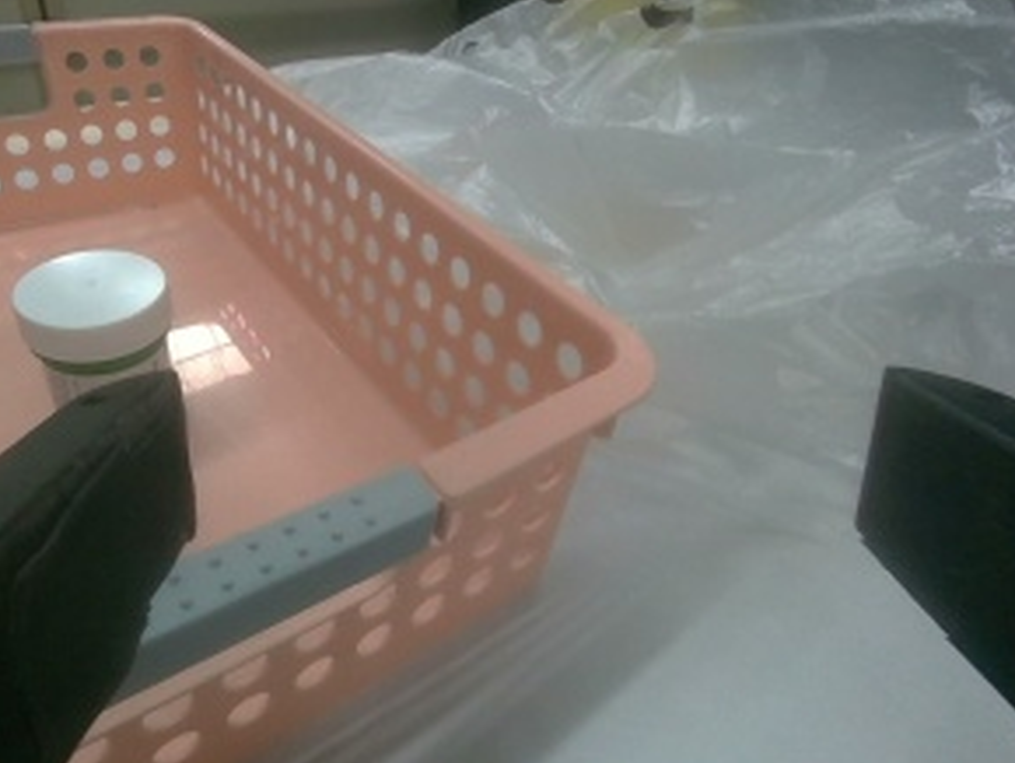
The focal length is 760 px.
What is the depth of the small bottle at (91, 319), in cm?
19.8
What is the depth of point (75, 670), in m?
0.07
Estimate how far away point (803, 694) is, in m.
0.20
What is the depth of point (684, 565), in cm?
22.8
